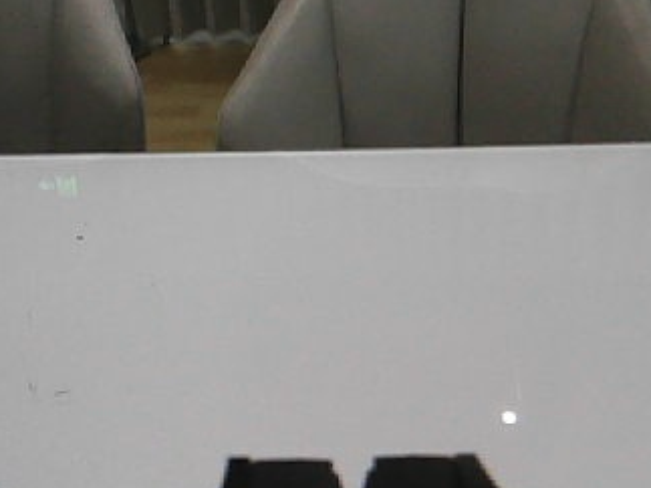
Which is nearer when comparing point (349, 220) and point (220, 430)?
point (220, 430)

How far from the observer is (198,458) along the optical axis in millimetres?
524

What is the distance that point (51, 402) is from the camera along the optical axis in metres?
0.58

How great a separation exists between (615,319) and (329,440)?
21.2 centimetres

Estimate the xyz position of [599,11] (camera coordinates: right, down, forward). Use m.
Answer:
(0.266, -0.226, 0.968)

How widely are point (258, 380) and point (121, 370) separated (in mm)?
87

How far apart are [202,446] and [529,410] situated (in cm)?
17.9

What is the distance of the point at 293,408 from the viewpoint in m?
0.56

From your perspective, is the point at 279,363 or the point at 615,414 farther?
the point at 279,363

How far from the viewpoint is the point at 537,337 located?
0.61 metres

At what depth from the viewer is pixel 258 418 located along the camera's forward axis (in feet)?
1.81

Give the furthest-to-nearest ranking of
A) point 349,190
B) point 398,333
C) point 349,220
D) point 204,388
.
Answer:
point 349,190 → point 349,220 → point 398,333 → point 204,388

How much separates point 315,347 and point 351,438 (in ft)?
0.32

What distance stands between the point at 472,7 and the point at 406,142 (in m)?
0.16

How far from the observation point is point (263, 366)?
0.60m

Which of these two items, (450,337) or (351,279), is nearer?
(450,337)

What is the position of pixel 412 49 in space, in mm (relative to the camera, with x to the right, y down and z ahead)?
(92, -206, 1056)

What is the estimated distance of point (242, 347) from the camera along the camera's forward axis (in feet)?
2.04

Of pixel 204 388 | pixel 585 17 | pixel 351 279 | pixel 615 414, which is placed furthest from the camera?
pixel 585 17

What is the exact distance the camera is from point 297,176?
866 millimetres

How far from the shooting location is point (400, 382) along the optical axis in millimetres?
576

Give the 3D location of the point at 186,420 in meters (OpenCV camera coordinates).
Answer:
(-0.078, 0.099, 0.554)

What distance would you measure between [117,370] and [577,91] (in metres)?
0.59
